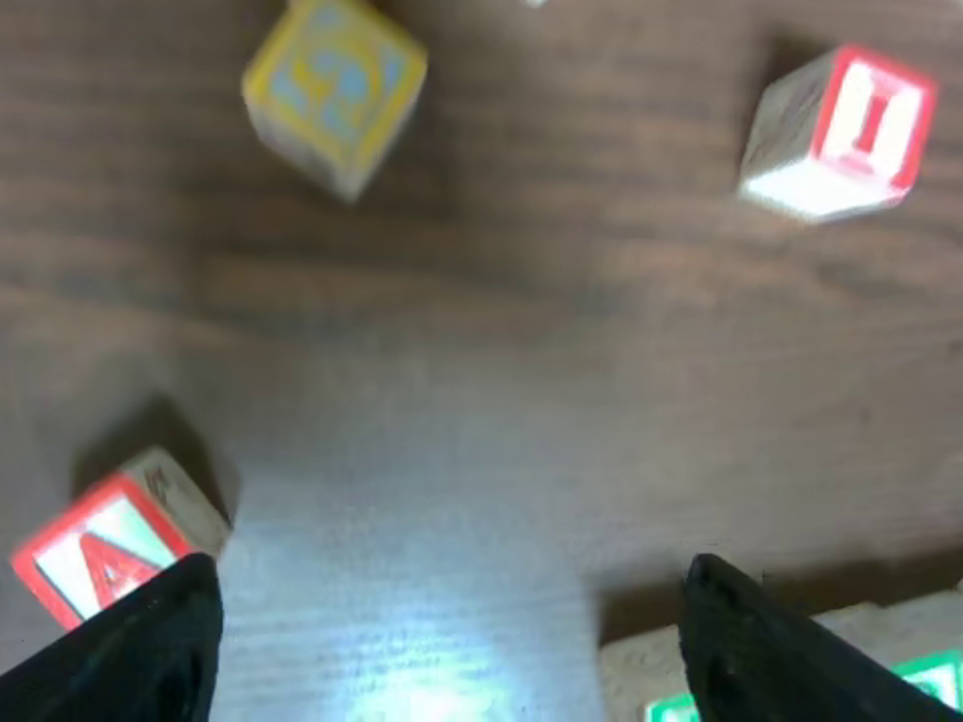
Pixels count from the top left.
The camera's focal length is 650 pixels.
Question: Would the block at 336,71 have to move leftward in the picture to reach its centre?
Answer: no

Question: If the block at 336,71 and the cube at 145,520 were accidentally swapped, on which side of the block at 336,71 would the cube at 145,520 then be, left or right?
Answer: right

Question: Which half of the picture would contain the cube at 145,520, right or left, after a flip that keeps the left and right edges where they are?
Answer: left

